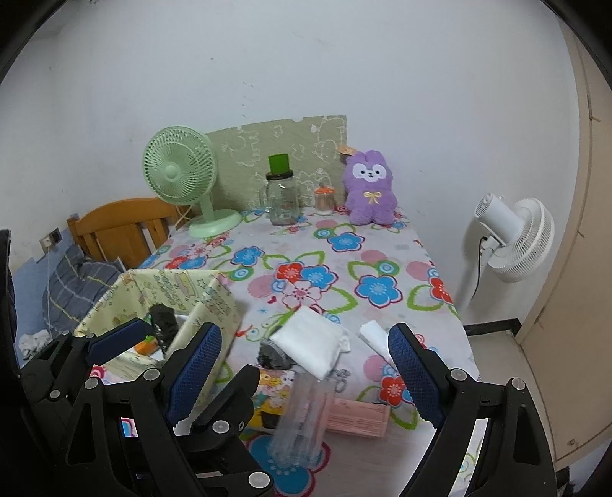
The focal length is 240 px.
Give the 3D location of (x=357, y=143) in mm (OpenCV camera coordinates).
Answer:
(156, -345, 615)

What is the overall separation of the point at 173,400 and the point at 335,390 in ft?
0.720

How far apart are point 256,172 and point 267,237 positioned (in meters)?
0.260

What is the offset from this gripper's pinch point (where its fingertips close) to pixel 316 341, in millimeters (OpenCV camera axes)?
(12, 50, 118)

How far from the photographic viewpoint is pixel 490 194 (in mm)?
507

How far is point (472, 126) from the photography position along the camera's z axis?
0.507 metres

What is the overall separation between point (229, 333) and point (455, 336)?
1.043 feet

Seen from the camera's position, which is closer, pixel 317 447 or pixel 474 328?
pixel 317 447

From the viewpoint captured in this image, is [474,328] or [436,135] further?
[474,328]

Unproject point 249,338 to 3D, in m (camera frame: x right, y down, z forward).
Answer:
(-0.077, 0.109, 0.318)

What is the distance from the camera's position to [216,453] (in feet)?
0.198

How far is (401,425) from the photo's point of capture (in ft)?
0.622

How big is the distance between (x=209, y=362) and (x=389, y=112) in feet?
2.350

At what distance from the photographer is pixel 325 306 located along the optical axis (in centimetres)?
35.9

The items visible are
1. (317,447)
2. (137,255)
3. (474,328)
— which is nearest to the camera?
(317,447)

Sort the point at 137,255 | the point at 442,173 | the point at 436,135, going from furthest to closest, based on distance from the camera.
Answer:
the point at 137,255 > the point at 442,173 > the point at 436,135

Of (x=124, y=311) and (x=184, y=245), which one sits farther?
(x=184, y=245)

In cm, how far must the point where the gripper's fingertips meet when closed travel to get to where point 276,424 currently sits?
13.9

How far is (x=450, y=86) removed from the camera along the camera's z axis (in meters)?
0.453

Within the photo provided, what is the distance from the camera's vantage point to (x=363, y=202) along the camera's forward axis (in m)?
0.566

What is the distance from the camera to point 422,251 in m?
0.463

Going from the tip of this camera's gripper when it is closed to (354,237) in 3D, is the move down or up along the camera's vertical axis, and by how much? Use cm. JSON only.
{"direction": "up", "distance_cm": 9.5}

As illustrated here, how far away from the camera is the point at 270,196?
1.918 feet

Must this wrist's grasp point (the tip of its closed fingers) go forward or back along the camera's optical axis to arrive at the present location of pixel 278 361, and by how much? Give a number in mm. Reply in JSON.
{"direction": "forward", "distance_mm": 121}

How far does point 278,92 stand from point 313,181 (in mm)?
299

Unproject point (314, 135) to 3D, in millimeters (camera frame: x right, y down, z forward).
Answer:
(31, -368, 617)

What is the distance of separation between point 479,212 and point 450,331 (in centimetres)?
47.7
